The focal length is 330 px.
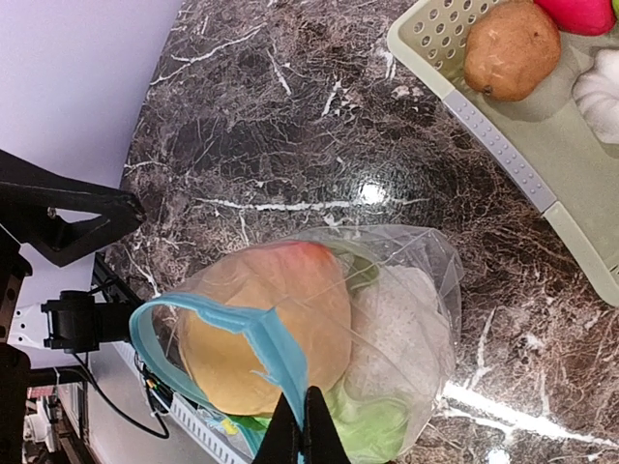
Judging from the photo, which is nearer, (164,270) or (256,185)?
(256,185)

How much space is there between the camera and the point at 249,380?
0.109 m

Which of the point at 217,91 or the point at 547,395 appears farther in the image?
the point at 217,91

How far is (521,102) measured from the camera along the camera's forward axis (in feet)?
0.648

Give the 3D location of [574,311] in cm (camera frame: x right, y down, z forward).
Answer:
(18.9, 5.4, 16.9)

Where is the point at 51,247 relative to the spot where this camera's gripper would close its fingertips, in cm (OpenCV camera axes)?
(-11.4, -4.5, 2.9)

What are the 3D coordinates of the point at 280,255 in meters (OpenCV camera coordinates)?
(-0.008, 0.009, 0.130)

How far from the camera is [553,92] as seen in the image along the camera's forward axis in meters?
0.182

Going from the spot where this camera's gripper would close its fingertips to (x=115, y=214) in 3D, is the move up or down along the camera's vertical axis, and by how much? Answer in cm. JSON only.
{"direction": "up", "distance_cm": 5.9}

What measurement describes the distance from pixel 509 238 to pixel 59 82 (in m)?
0.692

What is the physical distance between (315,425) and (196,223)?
1.176 feet

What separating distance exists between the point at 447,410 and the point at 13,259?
300 millimetres

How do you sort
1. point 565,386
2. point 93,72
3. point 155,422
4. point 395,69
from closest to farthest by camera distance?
1. point 565,386
2. point 395,69
3. point 155,422
4. point 93,72

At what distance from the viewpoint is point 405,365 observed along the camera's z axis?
0.432 ft

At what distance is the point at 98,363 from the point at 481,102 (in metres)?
0.765

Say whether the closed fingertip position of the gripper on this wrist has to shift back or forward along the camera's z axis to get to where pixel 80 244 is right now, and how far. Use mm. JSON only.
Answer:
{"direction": "forward", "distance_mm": 30}

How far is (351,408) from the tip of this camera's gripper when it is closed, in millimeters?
39

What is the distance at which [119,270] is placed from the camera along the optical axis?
0.527 meters

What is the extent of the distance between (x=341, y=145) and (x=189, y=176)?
0.225m

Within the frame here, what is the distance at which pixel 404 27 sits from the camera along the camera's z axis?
0.580 ft

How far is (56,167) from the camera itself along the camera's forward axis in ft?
1.609

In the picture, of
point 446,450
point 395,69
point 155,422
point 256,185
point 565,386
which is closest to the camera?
point 565,386

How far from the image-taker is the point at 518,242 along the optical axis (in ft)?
0.653

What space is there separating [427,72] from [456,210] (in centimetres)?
10.7

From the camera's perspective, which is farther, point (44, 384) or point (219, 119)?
point (44, 384)

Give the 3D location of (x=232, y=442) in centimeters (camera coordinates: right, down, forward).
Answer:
(-8.0, 24.7, 33.2)

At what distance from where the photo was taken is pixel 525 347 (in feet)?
0.613
